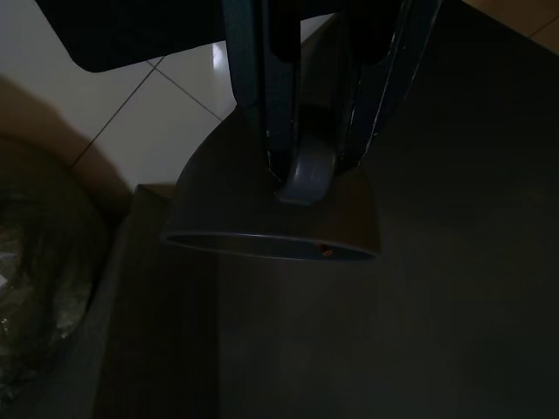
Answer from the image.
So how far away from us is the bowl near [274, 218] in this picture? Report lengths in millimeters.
approx. 108 mm
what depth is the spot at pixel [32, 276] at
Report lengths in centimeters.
approx. 59.2 cm
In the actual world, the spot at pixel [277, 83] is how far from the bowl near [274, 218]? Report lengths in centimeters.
approx. 4.7 cm
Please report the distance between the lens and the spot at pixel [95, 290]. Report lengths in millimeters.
approx. 702 mm
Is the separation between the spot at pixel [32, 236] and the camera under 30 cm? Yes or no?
no
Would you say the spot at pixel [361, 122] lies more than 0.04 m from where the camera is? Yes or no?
yes
